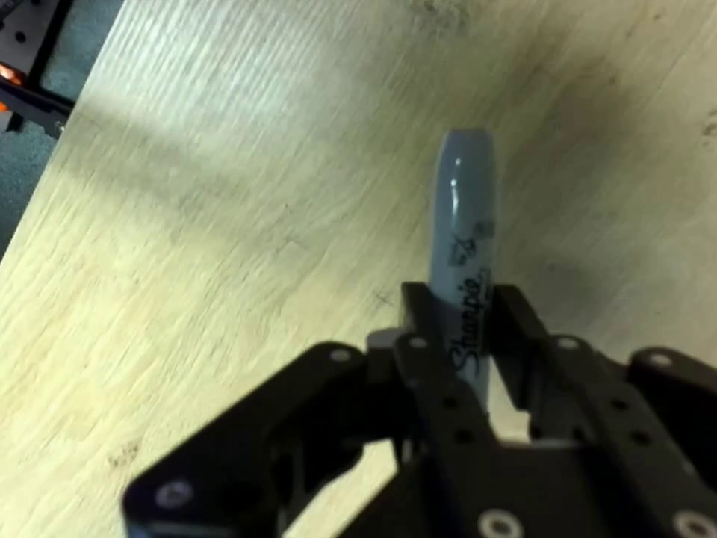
- What's the z-distance of the surface at (656,249) from the camera? Answer in a sentence.
- The range from the camera to the surface at (656,249) is 0.323 m.
- Locate a pen and estimate the distance from the camera (m). Write can't see it for anything that's not in the picture.
- (464,197), 0.154 m
